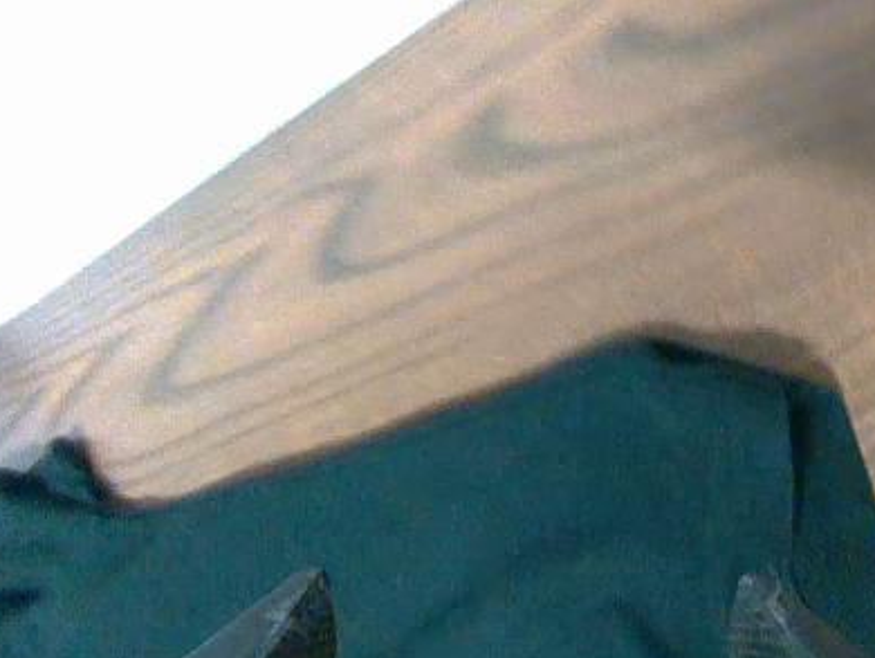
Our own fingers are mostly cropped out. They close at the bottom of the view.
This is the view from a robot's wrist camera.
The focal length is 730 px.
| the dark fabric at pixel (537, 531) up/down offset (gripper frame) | 10 centimeters down |
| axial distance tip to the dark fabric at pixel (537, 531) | 16 centimeters |
